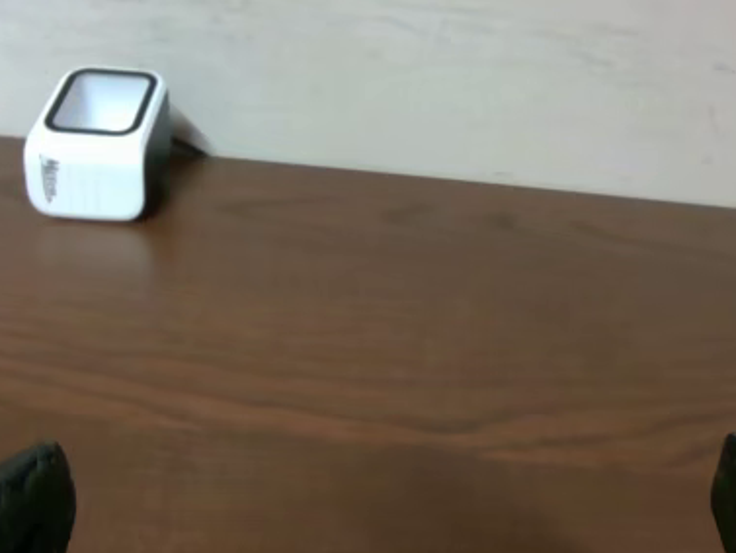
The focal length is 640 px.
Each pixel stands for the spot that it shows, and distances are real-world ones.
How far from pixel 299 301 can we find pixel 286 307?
1.0 centimetres

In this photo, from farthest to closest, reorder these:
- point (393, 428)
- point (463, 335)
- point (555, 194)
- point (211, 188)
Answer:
1. point (555, 194)
2. point (211, 188)
3. point (463, 335)
4. point (393, 428)

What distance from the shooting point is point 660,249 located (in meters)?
0.514

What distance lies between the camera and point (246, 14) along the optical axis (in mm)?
539

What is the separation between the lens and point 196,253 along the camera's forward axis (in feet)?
1.505

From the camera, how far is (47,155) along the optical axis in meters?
0.455

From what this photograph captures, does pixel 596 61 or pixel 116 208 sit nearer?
pixel 116 208

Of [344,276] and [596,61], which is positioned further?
[596,61]

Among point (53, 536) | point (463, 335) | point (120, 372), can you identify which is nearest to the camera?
point (53, 536)

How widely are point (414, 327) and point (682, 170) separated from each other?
1.117 feet

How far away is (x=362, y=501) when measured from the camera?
29.0cm

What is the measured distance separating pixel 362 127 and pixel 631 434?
361 millimetres

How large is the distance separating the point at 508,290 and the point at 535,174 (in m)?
0.188

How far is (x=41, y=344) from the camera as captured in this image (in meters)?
0.365

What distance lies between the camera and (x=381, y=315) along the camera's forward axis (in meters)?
0.409

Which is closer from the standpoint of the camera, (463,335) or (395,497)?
(395,497)

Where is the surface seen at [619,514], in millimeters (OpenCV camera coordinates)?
(117, 111, 292)

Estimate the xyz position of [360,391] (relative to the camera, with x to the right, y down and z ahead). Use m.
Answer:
(-0.004, 0.063, 0.350)

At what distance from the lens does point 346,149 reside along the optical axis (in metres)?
0.593

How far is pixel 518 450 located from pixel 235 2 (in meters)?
0.429

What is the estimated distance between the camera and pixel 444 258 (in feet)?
1.557

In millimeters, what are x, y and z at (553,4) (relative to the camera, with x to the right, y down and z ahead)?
(154, -224, 513)

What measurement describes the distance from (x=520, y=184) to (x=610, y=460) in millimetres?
332
